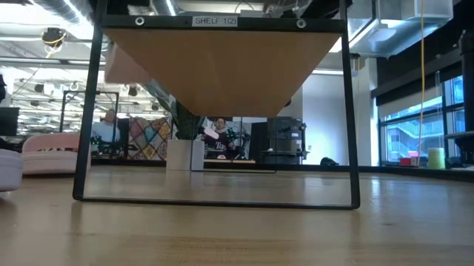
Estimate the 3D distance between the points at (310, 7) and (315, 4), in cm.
0.9
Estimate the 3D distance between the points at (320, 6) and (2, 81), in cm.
55.2
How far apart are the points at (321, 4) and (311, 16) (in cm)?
2.3
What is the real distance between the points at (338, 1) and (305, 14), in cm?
5.5
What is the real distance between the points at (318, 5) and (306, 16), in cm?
2.5
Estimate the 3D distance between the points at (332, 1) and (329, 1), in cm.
0.6
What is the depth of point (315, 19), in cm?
46.8
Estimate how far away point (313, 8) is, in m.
0.414
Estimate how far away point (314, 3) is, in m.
0.411
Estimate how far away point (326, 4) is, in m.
0.406
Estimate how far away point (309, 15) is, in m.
0.420
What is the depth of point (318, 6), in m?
0.411
